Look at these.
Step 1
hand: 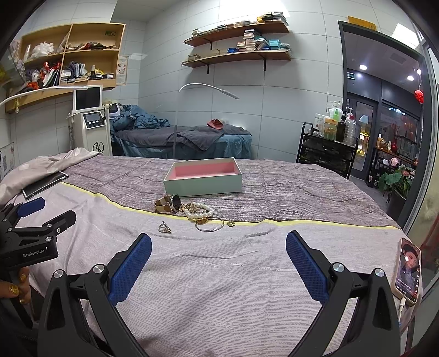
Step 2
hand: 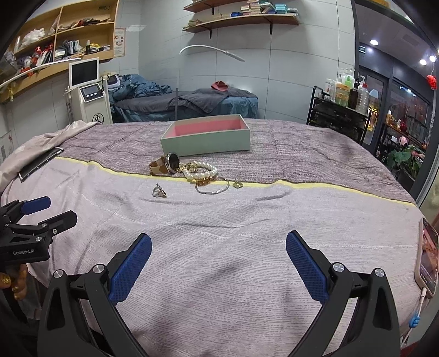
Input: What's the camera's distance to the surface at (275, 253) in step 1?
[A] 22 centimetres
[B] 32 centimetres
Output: [A]
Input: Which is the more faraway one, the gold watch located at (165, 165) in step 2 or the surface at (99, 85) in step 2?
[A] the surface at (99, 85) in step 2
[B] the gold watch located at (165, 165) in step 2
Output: [A]
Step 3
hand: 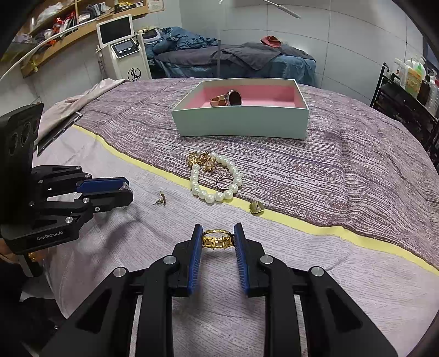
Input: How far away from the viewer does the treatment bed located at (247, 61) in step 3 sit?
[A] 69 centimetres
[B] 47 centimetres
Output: [A]
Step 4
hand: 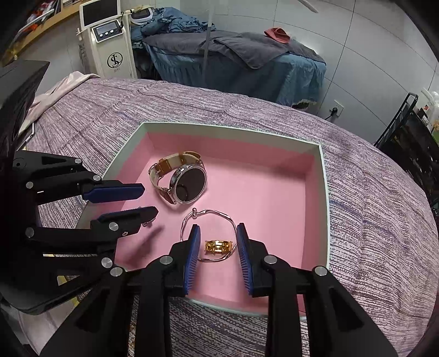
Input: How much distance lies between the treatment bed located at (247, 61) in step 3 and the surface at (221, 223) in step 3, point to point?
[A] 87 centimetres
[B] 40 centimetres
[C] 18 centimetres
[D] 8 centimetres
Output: [A]
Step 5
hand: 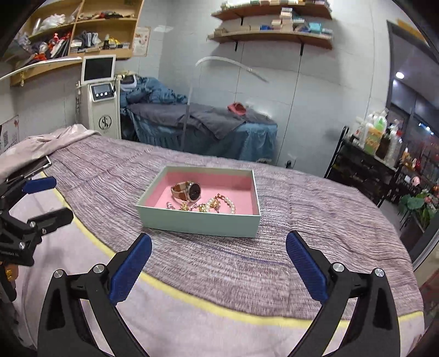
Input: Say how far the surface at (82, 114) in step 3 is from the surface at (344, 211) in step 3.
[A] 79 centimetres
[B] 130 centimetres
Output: [A]
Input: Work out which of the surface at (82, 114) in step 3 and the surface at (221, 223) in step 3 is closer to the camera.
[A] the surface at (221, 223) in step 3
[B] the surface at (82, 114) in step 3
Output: [A]
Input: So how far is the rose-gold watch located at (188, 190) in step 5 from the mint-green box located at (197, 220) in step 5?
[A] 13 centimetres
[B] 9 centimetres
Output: [B]
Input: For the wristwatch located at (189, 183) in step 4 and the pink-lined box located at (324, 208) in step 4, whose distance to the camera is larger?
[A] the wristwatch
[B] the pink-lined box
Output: [A]
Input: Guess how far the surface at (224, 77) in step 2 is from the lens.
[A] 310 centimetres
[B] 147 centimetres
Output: [B]
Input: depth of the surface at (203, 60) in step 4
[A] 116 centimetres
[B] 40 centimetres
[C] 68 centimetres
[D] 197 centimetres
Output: [C]
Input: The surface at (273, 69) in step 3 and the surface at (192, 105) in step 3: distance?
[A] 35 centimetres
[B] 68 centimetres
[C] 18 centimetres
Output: [B]
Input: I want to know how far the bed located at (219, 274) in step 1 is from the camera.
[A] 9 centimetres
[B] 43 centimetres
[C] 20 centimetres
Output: [C]
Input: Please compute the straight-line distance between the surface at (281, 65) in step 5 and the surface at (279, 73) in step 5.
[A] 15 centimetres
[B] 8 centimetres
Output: [B]
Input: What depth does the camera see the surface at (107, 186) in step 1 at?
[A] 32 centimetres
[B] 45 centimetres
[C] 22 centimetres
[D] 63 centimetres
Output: [B]
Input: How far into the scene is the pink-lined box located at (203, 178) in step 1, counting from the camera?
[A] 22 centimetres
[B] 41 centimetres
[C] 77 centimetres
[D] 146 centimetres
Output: [B]
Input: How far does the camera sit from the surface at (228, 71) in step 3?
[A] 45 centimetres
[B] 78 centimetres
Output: [B]
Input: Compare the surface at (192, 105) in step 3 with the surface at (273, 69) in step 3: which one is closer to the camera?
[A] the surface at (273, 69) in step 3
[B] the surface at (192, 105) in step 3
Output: [B]
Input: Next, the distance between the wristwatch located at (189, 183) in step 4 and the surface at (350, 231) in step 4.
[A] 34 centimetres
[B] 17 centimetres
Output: [B]
